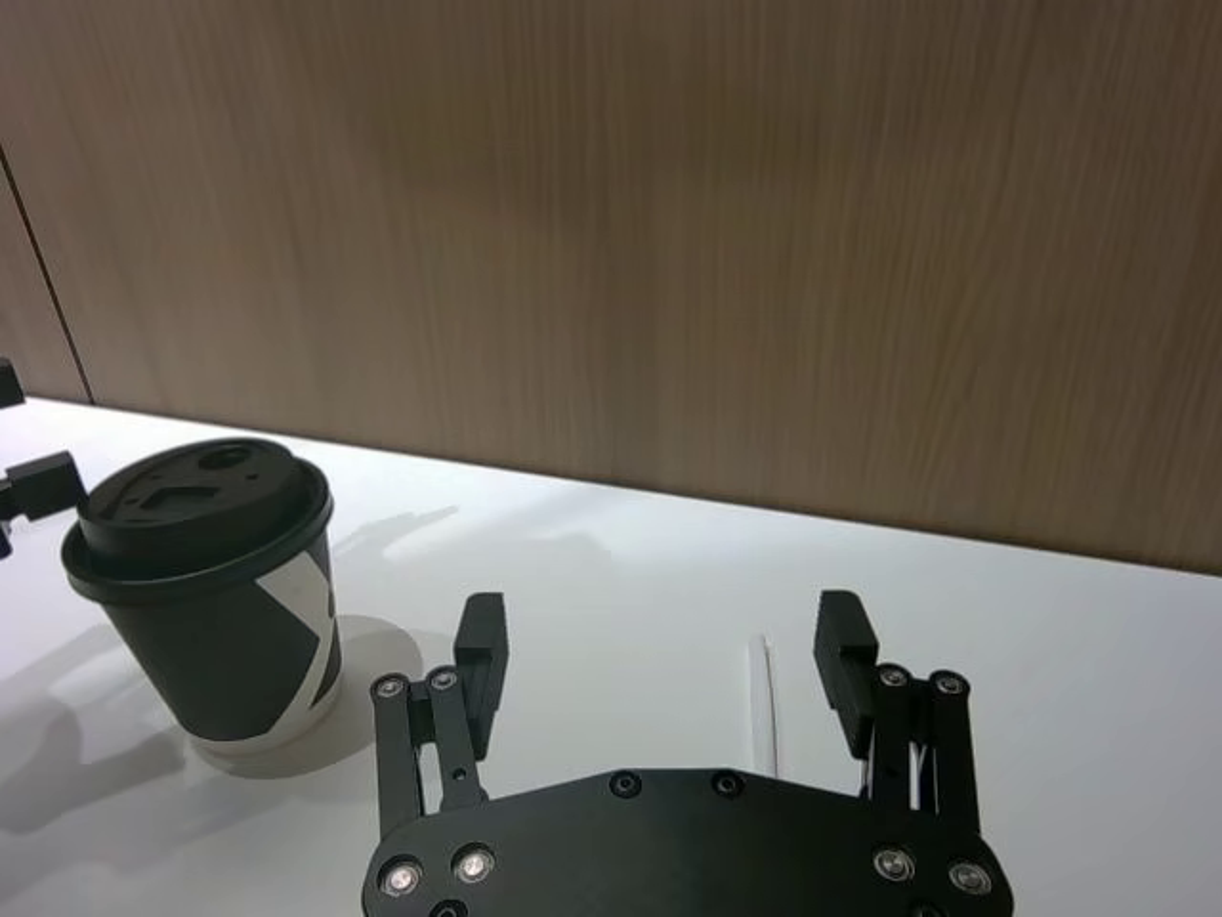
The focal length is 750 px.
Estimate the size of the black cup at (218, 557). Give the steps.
Physical size: about 12.1 cm
Opposite edges: (142, 461), (333, 702)
Size in pixels = sqrt((333 - 142)^2 + (702 - 461)^2) = 308 px
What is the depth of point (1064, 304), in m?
0.35
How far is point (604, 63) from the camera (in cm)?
36.7
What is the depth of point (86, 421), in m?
0.58
